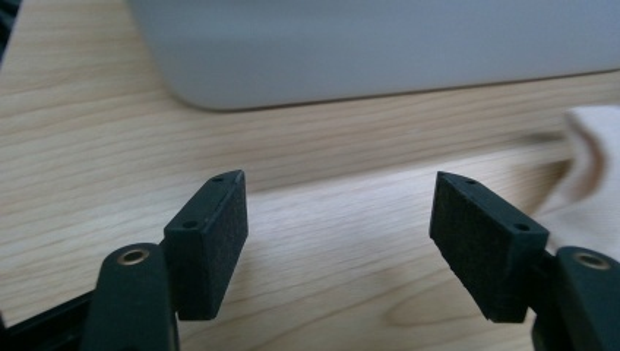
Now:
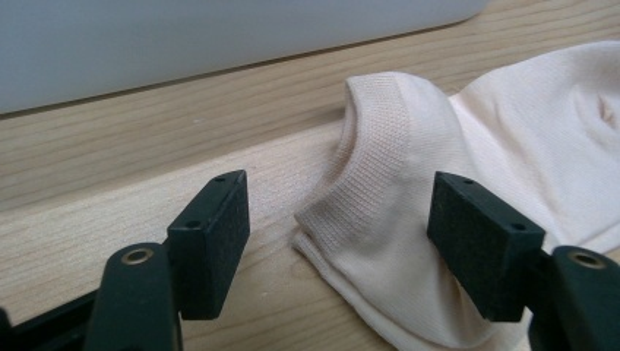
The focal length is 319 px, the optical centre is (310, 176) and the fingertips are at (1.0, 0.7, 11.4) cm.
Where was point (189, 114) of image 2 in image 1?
[404, 125]
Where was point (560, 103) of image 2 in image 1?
out of view
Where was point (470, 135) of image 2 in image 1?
out of view
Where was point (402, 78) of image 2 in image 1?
out of view
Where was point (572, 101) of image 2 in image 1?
out of view
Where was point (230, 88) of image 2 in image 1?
[433, 106]
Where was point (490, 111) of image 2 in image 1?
out of view
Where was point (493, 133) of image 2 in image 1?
out of view
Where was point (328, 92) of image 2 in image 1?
[519, 119]
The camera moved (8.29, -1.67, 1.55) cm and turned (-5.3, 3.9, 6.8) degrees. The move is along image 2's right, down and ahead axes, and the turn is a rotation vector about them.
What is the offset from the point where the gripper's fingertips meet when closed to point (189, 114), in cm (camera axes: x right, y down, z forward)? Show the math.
Match in image 1: (404, 125)
Lens distortion: small
Corrected for the turn = (404, 125) rotated by (5.3, -3.9, -6.8) degrees = (374, 86)
Disparity in x = 374 - 189 = 185 px
Pixels from centre = 374 - 310 = 64 px
Depth = (focal length · move right - pixels from centre · move ahead) / disparity = (319 · 8.29 - 64 · 1.55) / 185 = (2644.51 - 99.2) / 185 = 2545.31 / 185 = 13.8 cm
Right of the camera = (x - centre x) · depth / focal length = (189 - 310) · 13.8 / 319 = -5.2 cm
Down from the camera = (y - centre y) · depth / focal length = (114 - 176) · 13.8 / 319 = -2.7 cm
Offset = (right, down, depth) - fingertips = (-5.2, -2.7, 13.8) - (1.0, 0.7, 11.4) = (-6.2, -3.4, 2.4) cm
Is that point where the fingertips would close? no
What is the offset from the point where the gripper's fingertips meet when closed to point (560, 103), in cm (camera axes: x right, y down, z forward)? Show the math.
Match in image 1: out of view, so can't triangulate
Estimated depth ≈ 15.0 cm
Right of the camera ≈ 11.9 cm
Down from the camera ≈ -3.5 cm
Offset = (right, down, depth) - fingertips = (11.9, -3.5, 15.0) - (1.0, 0.7, 11.4) = (10.9, -4.2, 3.6) cm
Is that point where the fingertips would close? no
